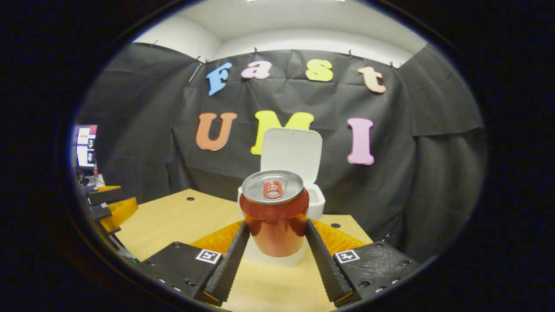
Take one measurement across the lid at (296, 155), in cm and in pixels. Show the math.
Real size: about 19.0 cm
Edges: (261, 151), (320, 159)
Size in the image = sqrt((320 - 261)^2 + (159 - 151)^2) = 60 px
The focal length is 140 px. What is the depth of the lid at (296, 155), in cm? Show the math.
Distance from the camera = focal length * real size / size in the image = 140 * 19.0 / 60 = 44.3 cm
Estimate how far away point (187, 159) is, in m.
0.85
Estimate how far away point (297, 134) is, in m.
0.42
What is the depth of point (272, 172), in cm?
13.2
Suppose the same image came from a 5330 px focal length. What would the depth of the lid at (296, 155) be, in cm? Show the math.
Distance from the camera = focal length * real size / size in the image = 5330 * 19.0 / 60 = 1687.8 cm
